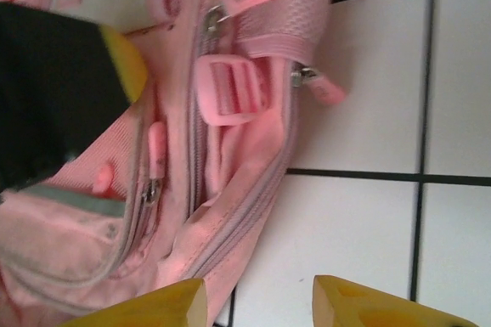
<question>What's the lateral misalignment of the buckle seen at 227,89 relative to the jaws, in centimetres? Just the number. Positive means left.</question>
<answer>1.3</answer>
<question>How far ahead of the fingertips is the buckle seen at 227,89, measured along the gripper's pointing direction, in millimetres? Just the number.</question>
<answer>84</answer>
